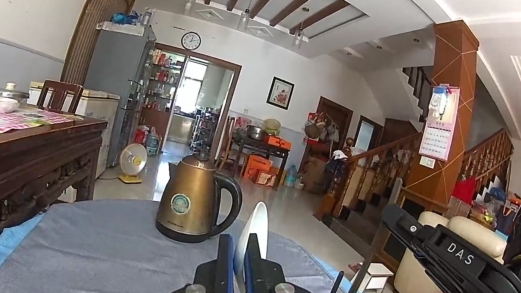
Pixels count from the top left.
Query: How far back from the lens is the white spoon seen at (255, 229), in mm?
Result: 135 millimetres
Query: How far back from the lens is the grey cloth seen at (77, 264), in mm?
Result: 401 millimetres
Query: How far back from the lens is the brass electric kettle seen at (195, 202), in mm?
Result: 628 millimetres
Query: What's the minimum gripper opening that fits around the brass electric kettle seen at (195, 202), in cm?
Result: 20.7 centimetres
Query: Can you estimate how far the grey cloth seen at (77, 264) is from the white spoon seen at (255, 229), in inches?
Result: 17.1 inches
